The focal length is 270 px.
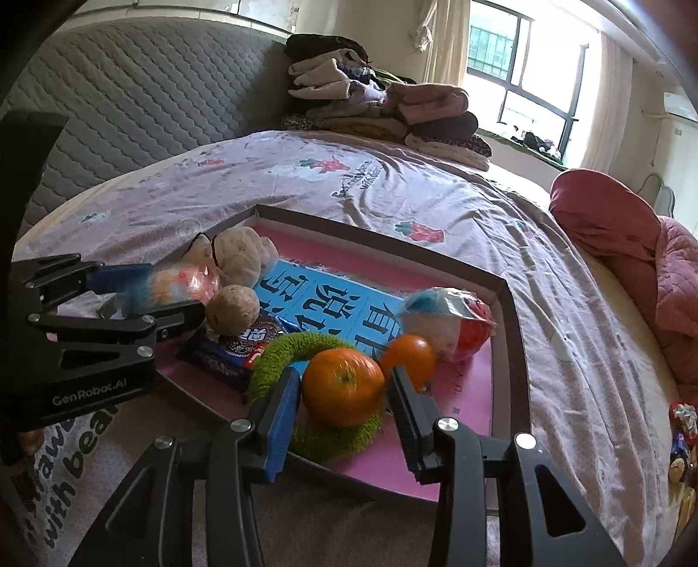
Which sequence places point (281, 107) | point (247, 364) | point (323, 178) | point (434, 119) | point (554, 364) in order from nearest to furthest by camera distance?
point (247, 364) < point (554, 364) < point (323, 178) < point (434, 119) < point (281, 107)

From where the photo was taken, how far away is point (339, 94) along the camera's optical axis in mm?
898

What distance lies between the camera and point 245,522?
41 mm

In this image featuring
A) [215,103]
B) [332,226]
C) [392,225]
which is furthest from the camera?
[215,103]

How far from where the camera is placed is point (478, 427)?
147mm

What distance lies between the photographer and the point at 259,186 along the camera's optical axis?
400 millimetres

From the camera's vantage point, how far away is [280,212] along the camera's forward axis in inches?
11.63

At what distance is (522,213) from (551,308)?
36.8 centimetres

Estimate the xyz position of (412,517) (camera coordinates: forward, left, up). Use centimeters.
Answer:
(10.6, -3.5, -11.3)

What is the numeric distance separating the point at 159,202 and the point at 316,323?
36.3 cm

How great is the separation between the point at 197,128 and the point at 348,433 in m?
1.001

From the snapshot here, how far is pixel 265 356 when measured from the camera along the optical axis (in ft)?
0.420

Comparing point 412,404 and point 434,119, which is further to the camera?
point 434,119

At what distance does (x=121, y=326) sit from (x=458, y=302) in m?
0.192

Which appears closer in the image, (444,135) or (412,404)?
(412,404)

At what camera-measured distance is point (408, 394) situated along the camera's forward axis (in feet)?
0.302

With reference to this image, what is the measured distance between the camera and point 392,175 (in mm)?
516

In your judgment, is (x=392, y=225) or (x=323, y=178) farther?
(x=323, y=178)

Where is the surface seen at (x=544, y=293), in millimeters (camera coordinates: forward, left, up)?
(287, -265, 16)

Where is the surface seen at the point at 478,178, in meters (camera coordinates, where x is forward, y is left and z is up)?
(0.617, -0.366, 0.352)

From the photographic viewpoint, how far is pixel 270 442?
0.069 meters

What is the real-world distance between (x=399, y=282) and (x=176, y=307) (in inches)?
7.73
